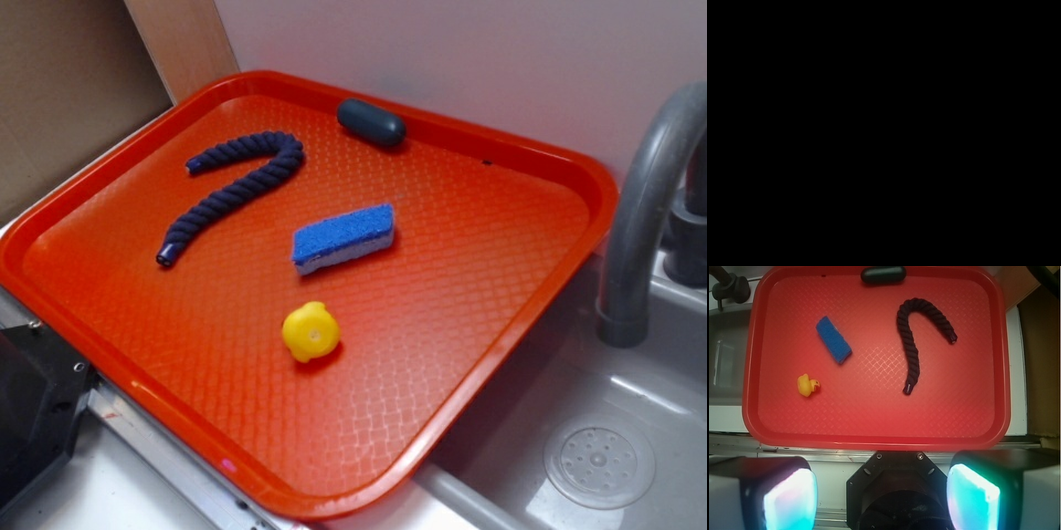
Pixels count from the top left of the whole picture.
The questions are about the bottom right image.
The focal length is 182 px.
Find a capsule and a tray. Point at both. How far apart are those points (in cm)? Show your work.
Capsule: pixel (883, 274), depth ≈ 28.2 cm
Tray: pixel (874, 431), depth ≈ 28.2 cm
Offset across the image ≈ 25.2 cm
Depth offset = 28.2 − 28.2 = 0.0 cm
Straight-line distance = √(offset across the image² + depth offset²) = √(25.2² + 0.0²) = 25.2 cm
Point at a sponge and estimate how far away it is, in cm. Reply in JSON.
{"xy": [834, 339], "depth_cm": 26.9}
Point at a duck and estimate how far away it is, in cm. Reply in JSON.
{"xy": [807, 385], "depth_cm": 26.2}
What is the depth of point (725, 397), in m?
0.293
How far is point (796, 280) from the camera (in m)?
0.298
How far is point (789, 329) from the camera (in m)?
0.292
